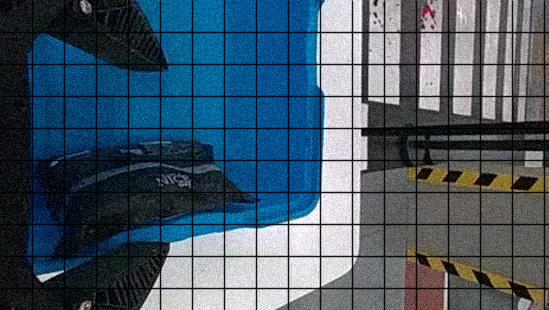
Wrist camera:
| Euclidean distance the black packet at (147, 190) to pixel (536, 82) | 6.43 m |
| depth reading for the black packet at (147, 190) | 0.18 m |
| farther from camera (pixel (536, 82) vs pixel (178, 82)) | Pixel (536, 82) |
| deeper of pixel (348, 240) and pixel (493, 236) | Pixel (493, 236) |
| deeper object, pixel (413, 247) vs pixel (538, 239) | Pixel (413, 247) |
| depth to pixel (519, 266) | 1.67 m |
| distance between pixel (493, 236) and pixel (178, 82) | 2.13 m |
